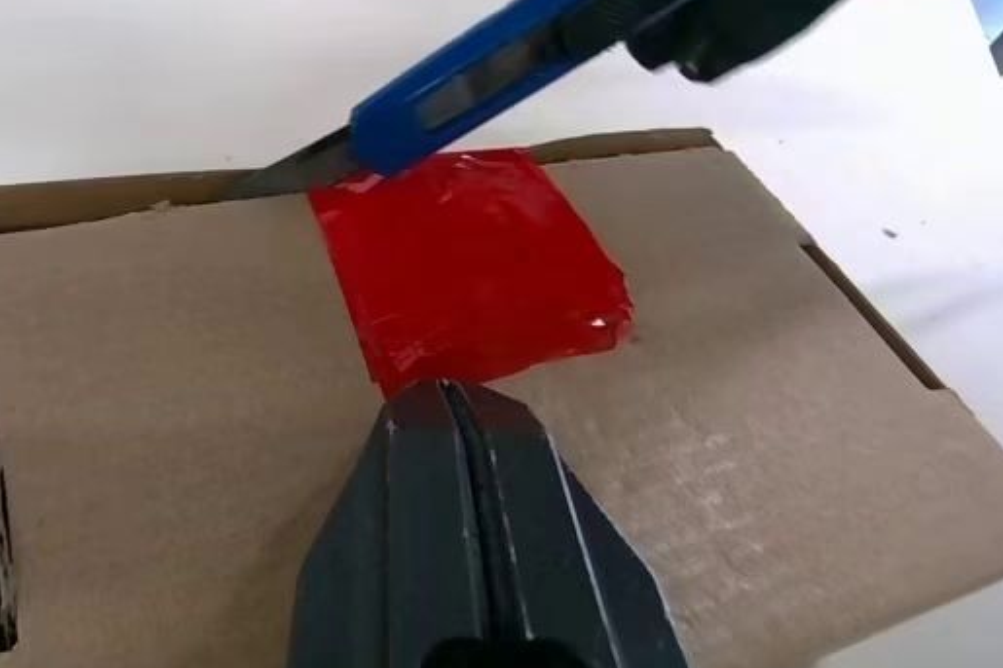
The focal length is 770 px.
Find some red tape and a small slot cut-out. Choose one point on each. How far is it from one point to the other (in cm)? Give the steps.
Red tape: at (474, 277), depth: about 12.2 cm
Small slot cut-out: at (881, 326), depth: about 13.4 cm
Offset in the image plane: about 7.4 cm
Depth offset = 13.4 - 12.2 = 1.2 cm
Distance = sqrt(offset in the image plane^2 + depth offset^2) = sqrt(7.4^2 + 1.2^2) = 7.5 cm
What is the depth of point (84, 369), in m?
0.102
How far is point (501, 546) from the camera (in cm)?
6.3
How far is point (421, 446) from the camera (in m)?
0.072
